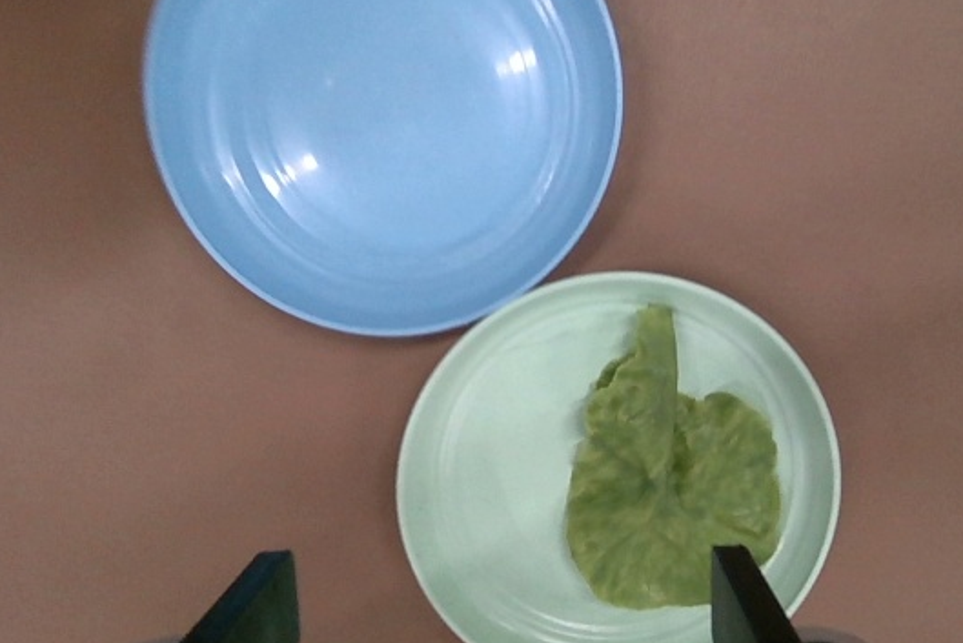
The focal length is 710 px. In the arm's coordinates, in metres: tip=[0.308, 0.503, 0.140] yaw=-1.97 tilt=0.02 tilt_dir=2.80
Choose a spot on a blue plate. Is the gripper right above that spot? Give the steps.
Blue plate: at (386, 75)
Going straight down, the gripper lands at: (525, 402)
Error right in the picture ≈ -0.054 m
Error up in the picture ≈ 0.136 m
Picture right, in the arm's axes = (cos(yaw), sin(yaw)) = (cos(-1.97), sin(-1.97)) = (-0.389, -0.921)
Picture up, in the arm's axes = (-sin(yaw), cos(yaw)) = (0.921, -0.389)
Move = error right × picture right + error up × picture up = -0.054 × (-0.389, -0.921) + 0.136 × (0.921, -0.389) = (0.146, -0.003) m
Target = tip + move = (0.308, 0.503) + (0.146, -0.003) = (0.454, 0.500) m
Distance to move = √(0.146² + (-0.003)²) = 0.146 m
Lined up (within 0.02 m)? 0.146 ≥ 0.02, so no
